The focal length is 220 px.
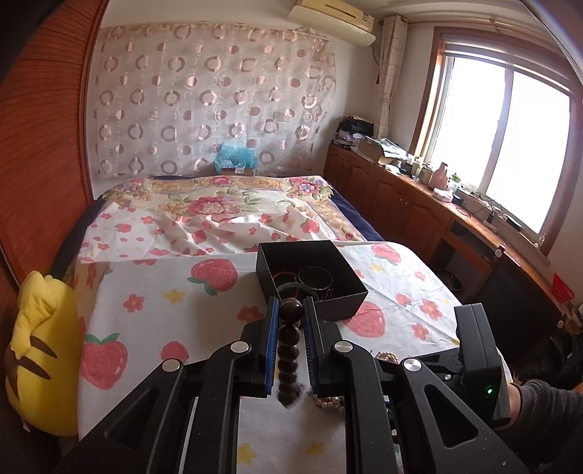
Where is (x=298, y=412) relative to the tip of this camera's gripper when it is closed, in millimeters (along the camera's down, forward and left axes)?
(144, 66, -9)

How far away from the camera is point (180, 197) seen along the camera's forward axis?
43.20 inches

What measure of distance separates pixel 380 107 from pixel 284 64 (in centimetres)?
100.4

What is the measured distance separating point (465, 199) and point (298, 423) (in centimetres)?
178.5

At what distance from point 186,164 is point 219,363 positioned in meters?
2.104

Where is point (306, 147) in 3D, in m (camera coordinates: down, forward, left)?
(-1.000, 2.064, -0.152)

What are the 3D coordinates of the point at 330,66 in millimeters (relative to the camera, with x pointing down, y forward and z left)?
(-1771, 1626, -384)

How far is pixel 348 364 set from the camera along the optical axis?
2.82 inches

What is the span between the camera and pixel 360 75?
5.816 feet

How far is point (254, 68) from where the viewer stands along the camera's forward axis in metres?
1.466

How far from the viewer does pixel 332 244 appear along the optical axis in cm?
37.6

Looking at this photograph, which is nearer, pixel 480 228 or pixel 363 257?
pixel 363 257

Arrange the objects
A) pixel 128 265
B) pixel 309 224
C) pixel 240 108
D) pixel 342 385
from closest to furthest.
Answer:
1. pixel 342 385
2. pixel 128 265
3. pixel 309 224
4. pixel 240 108

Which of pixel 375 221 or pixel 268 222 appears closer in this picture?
pixel 268 222

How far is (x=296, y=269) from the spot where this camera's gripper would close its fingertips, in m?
0.250

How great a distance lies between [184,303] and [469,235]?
1.540 meters

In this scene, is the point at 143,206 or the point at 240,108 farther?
the point at 240,108

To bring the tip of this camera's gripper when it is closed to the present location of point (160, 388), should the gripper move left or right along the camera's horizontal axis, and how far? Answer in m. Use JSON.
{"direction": "left", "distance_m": 0.043}

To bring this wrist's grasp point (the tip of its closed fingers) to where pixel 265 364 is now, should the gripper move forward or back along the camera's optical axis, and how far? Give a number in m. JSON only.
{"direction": "back", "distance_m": 0.056}

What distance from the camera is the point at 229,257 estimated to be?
0.385 meters

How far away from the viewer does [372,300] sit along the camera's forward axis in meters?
0.363

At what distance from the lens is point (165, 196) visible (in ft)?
3.531

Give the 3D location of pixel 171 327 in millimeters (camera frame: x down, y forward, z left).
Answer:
(104, 249, 156)

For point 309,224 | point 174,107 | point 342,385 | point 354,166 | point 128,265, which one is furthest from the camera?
point 354,166

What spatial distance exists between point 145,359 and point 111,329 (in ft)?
0.237

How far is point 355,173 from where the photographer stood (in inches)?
75.83

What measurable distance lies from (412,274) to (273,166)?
6.251 feet
